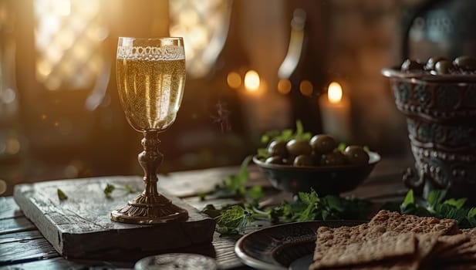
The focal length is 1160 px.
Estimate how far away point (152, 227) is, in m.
1.137
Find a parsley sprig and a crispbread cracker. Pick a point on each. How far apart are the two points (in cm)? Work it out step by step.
Parsley sprig: pixel (237, 185), depth ≈ 141.2 cm
Crispbread cracker: pixel (413, 223), depth ≈ 110.2 cm
Offset in the image plane ≈ 17.0 cm
Depth offset = 141.2 − 110.2 = 31.0 cm
Straight-line distance = √(offset in the image plane² + depth offset²) = √(17.0² + 31.0²) = 35.4 cm
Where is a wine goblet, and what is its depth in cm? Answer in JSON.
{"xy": [150, 116], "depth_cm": 116.7}
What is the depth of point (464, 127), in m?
1.248
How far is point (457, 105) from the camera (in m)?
1.237
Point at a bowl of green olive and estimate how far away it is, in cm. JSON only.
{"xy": [315, 165], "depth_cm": 129.9}
